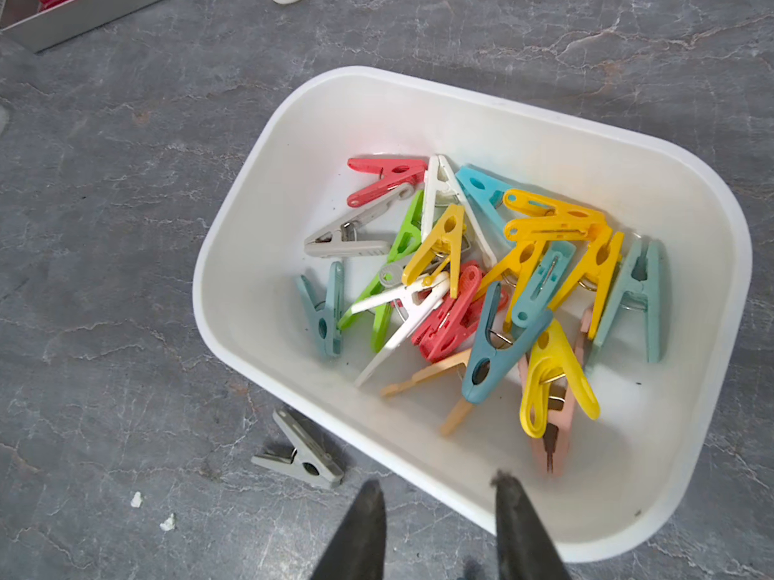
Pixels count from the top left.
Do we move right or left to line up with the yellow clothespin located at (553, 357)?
right

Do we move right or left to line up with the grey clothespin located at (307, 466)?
left

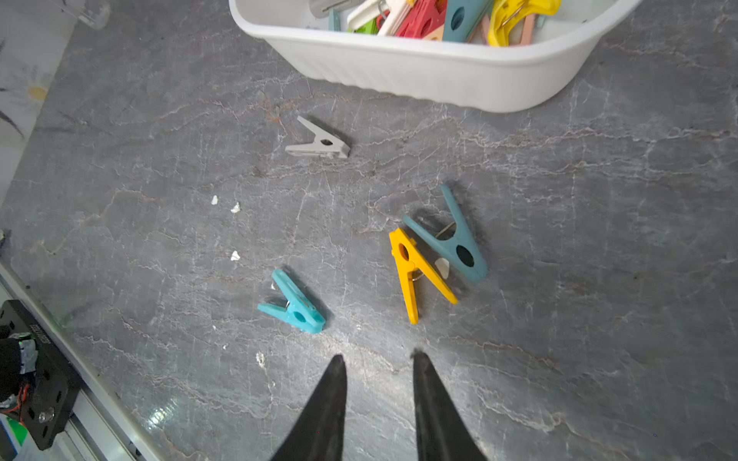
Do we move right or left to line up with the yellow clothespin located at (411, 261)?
right

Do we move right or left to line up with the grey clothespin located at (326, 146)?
left

